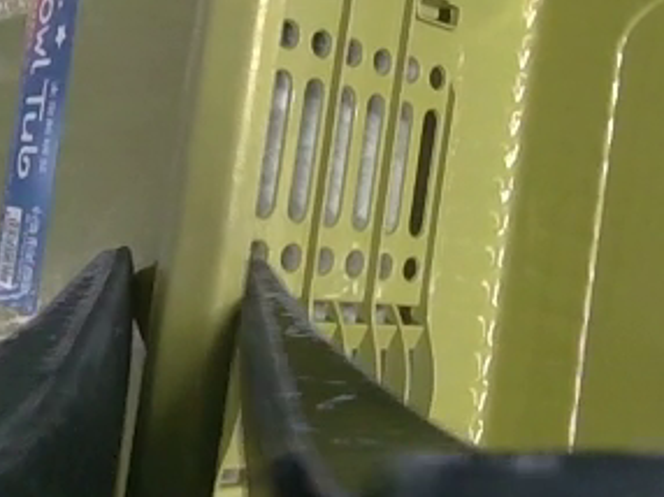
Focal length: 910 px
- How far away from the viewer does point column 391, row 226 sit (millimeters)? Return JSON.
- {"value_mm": 357}
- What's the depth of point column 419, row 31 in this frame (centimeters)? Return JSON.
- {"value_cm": 35.2}
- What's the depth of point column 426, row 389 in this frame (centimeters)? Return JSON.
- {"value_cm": 37.9}
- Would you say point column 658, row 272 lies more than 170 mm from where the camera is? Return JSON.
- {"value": true}
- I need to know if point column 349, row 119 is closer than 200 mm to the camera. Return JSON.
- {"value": false}
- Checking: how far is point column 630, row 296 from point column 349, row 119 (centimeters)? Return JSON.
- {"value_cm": 12.4}
